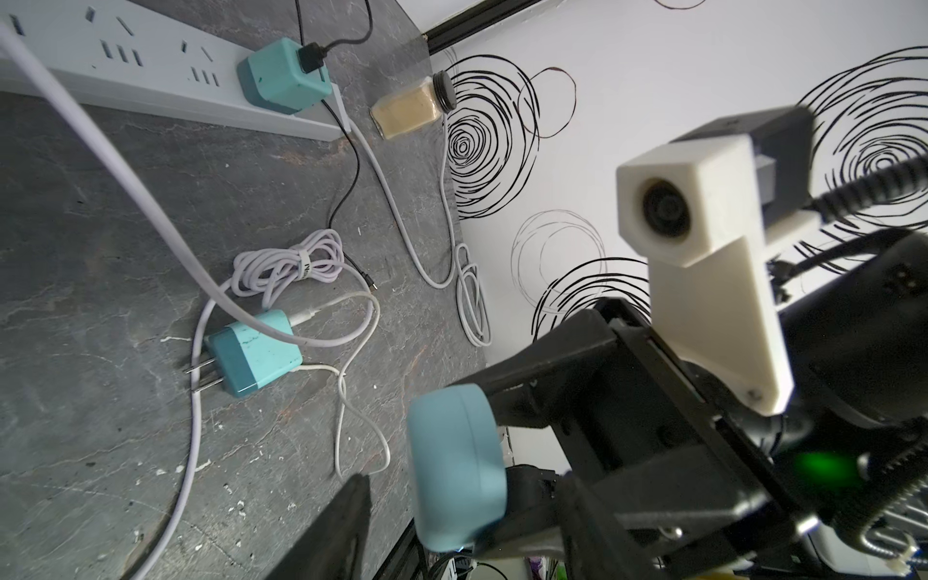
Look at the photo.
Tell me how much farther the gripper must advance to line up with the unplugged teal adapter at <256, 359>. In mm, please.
105 millimetres.
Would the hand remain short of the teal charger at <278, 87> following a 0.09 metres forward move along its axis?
Yes.
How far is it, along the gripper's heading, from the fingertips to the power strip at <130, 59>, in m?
0.141 metres.
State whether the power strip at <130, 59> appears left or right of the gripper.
Left.
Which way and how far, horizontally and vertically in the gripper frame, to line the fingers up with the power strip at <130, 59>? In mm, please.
Left 173 millimetres and up 114 millimetres.
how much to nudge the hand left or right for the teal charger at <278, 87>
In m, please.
Left 0.123 metres.
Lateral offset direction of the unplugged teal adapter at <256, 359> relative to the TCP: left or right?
Left.
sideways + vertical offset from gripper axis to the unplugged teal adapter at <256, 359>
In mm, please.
Left 131 millimetres and down 41 millimetres.
